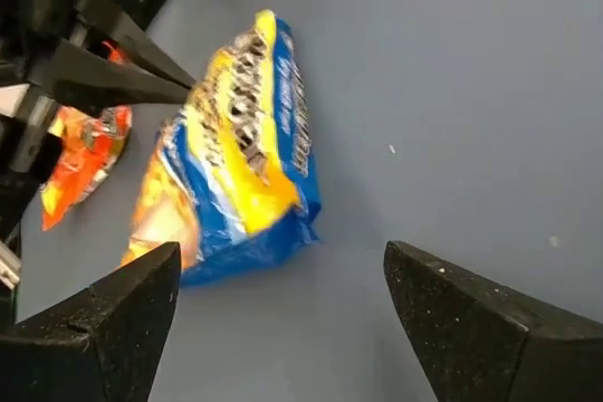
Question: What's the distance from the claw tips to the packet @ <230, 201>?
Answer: Approximately 0.044 m.

